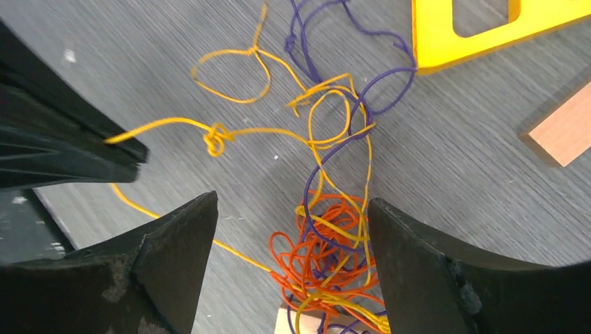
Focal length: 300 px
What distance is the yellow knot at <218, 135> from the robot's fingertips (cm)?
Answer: 9.3 cm.
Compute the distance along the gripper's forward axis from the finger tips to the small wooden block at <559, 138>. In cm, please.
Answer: 3.2 cm.
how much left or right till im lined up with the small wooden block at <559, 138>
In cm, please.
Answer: Right 14.4 cm.
